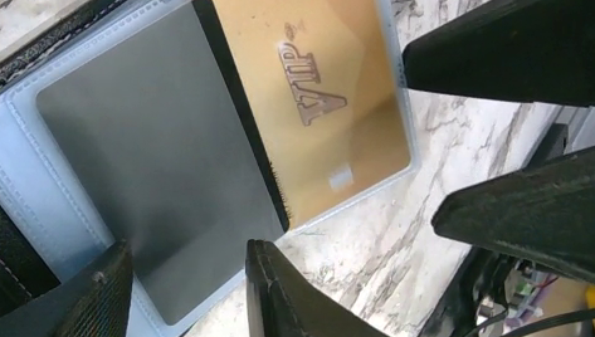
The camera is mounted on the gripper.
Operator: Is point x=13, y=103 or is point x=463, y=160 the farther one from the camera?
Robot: point x=463, y=160
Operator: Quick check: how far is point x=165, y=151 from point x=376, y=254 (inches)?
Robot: They're about 6.5 inches apart.
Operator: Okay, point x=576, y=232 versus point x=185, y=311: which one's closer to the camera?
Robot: Point x=576, y=232 is nearer.
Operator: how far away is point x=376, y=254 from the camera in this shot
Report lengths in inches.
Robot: I'd estimate 11.1 inches.
